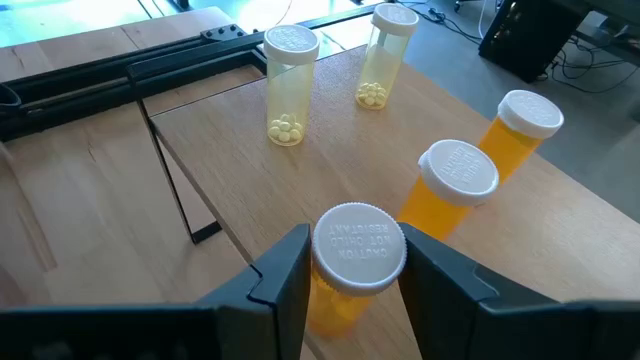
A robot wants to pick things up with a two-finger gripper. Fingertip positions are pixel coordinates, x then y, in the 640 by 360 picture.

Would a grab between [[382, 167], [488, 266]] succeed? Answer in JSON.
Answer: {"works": true}

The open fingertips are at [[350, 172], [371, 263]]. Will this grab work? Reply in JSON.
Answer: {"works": false, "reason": "misses"}

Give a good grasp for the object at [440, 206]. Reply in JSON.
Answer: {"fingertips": [[381, 179], [482, 249]]}

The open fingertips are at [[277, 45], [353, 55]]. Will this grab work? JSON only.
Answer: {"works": false, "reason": "misses"}

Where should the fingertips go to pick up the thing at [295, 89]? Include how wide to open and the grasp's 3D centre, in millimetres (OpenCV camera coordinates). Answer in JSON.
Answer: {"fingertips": [[243, 86], [333, 95]], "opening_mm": 48, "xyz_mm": [-20, -48, 175]}

